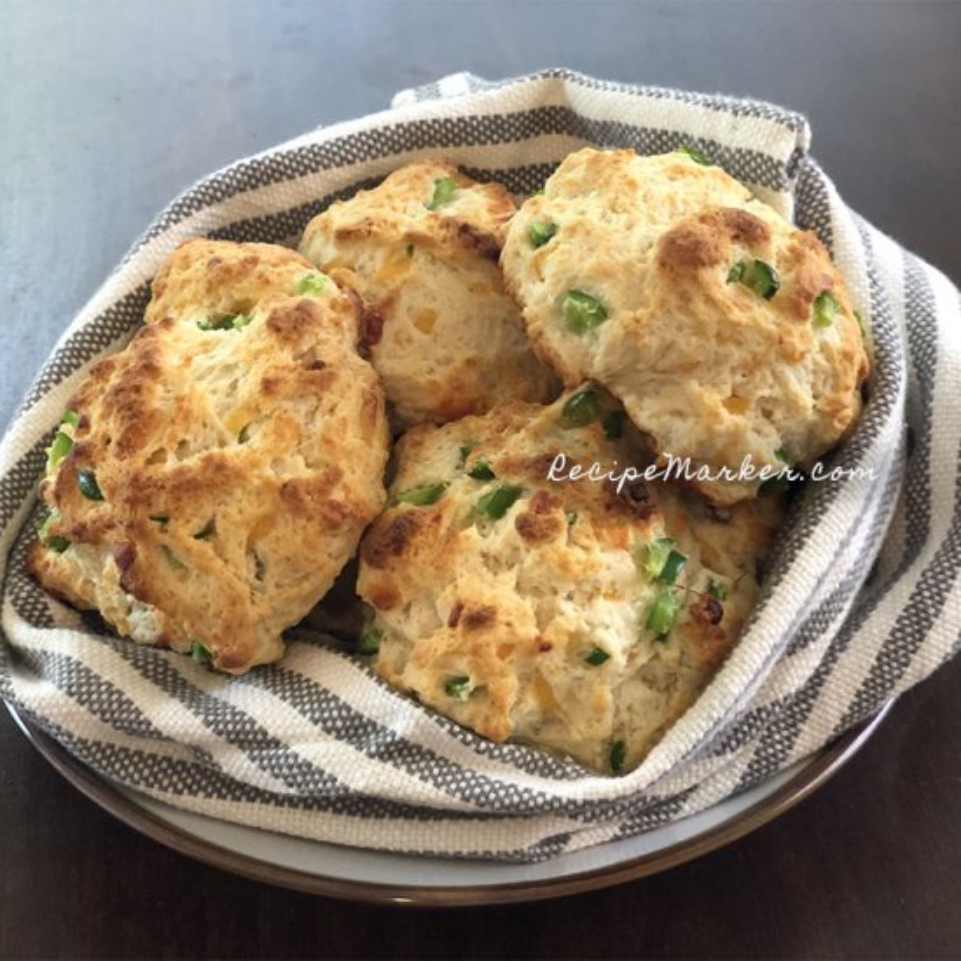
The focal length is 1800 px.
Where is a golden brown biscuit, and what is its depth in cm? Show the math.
Location: (219, 458)
Endpoints: (149, 640), (296, 255)
Size in pixels = √((296 − 149)² + (640 − 255)²) = 412 px
Actual size ≈ 8.8 cm
Distance = focal length × actual size / size in pixels = 1800 × 8.8 / 412 = 38.4 cm
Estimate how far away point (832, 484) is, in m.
0.391
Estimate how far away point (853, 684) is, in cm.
38.3
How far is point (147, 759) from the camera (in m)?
0.377
